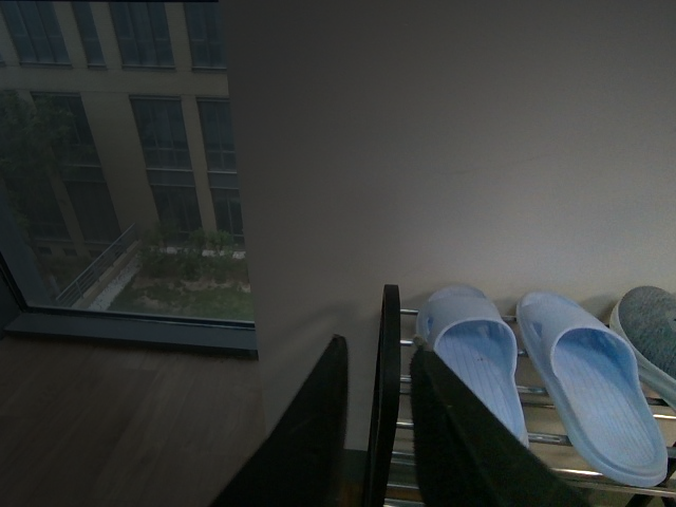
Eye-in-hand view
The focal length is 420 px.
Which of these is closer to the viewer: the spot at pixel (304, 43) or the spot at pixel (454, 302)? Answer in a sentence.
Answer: Comparing the spot at pixel (304, 43) with the spot at pixel (454, 302), the nearer to the camera is the spot at pixel (304, 43).
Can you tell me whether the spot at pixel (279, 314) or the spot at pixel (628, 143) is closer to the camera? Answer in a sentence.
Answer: In the comparison between the spot at pixel (279, 314) and the spot at pixel (628, 143), the closer to the camera is the spot at pixel (628, 143).
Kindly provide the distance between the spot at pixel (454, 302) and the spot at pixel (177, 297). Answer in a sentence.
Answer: The distance separating the spot at pixel (454, 302) and the spot at pixel (177, 297) is roughly 34.9 inches.
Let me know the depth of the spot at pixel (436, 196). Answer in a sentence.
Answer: The scene depth at the spot at pixel (436, 196) is 19.6 inches.
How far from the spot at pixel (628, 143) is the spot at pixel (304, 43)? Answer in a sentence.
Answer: A string stretched from the spot at pixel (304, 43) to the spot at pixel (628, 143) would measure 14.3 inches.
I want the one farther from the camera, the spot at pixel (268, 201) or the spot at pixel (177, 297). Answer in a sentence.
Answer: Given the spot at pixel (268, 201) and the spot at pixel (177, 297), the farther one from the lens is the spot at pixel (177, 297).
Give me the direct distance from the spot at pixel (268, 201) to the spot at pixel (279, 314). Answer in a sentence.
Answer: The segment joining the spot at pixel (268, 201) and the spot at pixel (279, 314) has a length of 7.0 inches.
